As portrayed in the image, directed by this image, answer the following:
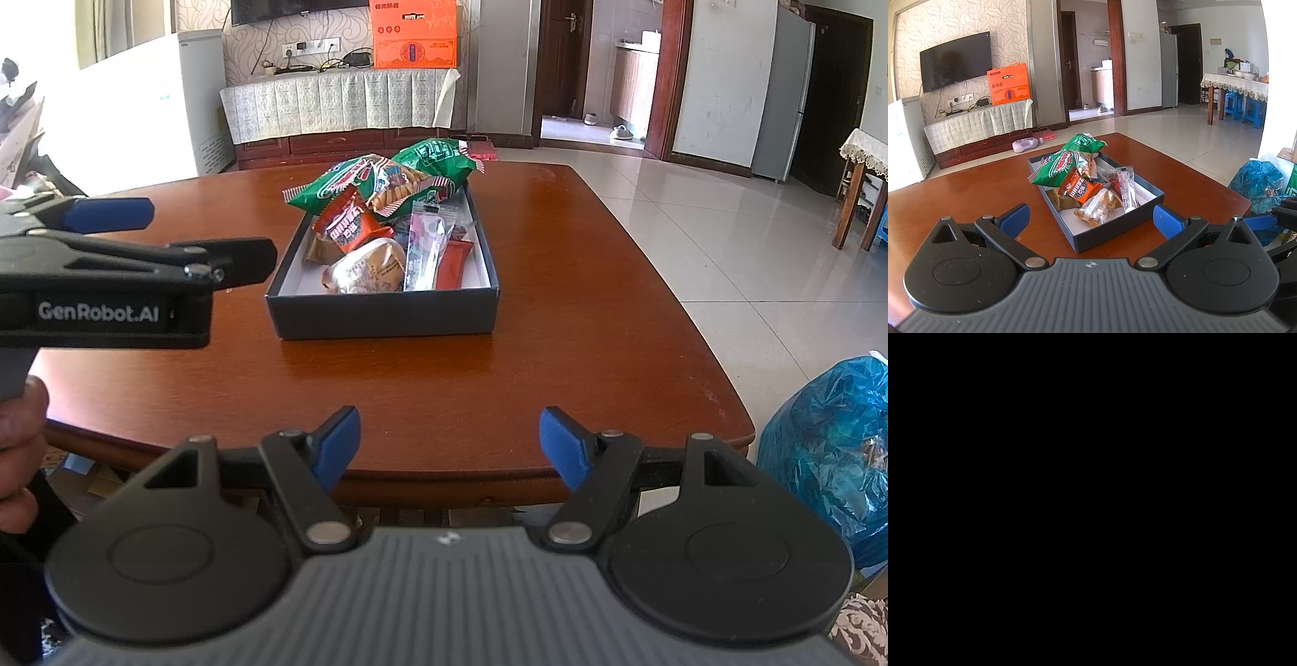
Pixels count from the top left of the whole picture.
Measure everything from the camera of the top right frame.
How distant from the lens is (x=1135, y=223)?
284 millimetres

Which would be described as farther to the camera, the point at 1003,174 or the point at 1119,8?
the point at 1119,8

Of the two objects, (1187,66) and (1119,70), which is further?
(1187,66)

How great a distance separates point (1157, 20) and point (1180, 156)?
2549 millimetres

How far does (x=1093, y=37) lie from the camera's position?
3.260 m

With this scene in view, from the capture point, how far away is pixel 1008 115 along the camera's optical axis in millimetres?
1725

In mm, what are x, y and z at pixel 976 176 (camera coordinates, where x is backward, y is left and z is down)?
(-474, 336, 49)

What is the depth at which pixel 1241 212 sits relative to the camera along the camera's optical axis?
0.874 feet

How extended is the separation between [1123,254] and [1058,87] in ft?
7.478

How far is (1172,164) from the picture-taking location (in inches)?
18.42

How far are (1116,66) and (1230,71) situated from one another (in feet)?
7.618

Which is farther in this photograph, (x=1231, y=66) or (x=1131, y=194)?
(x=1231, y=66)

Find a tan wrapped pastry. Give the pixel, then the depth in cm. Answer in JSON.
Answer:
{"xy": [1100, 210], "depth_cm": 28.8}

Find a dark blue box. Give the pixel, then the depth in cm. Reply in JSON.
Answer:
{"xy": [1111, 234], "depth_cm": 26.6}

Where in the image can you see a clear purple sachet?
[1127, 187]

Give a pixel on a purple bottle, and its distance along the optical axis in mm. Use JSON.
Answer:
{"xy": [1026, 144], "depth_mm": 1795}

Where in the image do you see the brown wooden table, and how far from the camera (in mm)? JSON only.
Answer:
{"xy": [964, 189], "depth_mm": 417}

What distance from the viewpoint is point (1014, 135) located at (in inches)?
73.01

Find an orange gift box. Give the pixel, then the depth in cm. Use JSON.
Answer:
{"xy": [1008, 84], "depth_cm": 160.7}

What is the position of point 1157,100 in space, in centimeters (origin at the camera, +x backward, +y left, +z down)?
(-305.2, -111.2, -103.8)

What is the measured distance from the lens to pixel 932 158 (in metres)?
1.623

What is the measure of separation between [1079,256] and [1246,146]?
218.5 cm

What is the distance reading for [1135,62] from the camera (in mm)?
2588
